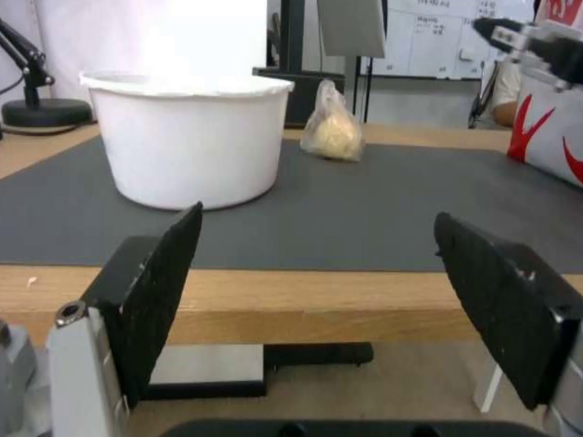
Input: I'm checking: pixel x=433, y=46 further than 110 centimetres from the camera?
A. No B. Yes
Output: B. Yes
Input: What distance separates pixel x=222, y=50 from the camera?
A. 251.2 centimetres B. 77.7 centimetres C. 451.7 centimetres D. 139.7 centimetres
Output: B. 77.7 centimetres
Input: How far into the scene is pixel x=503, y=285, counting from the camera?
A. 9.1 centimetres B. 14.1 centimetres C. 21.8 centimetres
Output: A. 9.1 centimetres
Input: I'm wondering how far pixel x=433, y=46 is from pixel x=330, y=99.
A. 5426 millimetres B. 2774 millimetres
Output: B. 2774 millimetres
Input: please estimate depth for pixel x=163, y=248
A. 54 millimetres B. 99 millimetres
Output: B. 99 millimetres
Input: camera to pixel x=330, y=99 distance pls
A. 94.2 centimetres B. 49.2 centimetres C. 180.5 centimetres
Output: B. 49.2 centimetres
